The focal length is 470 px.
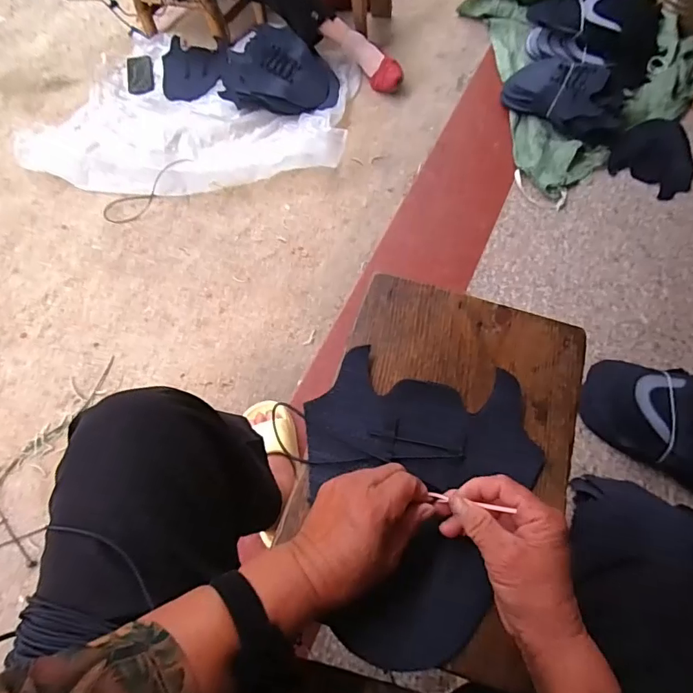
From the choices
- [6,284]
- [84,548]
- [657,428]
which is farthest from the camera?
[6,284]

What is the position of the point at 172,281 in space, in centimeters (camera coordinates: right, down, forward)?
(-39.3, -14.7, 106.7)

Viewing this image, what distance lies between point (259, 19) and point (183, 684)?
1665 mm

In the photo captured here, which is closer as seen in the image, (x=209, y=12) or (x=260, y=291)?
(x=260, y=291)

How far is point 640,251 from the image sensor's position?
41.64 inches

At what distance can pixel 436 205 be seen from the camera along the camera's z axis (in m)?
1.076

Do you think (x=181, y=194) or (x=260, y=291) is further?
(x=181, y=194)

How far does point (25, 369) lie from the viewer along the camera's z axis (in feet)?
3.231

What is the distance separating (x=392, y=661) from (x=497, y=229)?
921 millimetres

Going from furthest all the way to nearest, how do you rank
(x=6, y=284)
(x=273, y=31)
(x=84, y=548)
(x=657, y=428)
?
(x=273, y=31) > (x=6, y=284) > (x=657, y=428) > (x=84, y=548)

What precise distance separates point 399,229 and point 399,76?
50.1 cm

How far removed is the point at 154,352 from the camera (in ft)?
3.215

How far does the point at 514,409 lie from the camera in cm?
43.4

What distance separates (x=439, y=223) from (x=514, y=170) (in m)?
0.268

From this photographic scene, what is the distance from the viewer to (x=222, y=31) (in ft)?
4.593

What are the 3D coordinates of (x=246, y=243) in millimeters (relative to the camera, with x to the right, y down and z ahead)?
(-233, -240, 1101)

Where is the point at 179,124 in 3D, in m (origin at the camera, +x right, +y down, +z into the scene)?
(-0.445, -0.591, 1.259)

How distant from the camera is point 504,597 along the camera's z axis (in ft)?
1.037

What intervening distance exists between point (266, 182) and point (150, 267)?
34.8 cm

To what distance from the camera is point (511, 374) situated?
454 millimetres

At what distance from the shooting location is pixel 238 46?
1366 mm

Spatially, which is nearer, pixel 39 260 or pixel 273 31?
pixel 39 260

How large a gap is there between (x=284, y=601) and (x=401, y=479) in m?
0.118
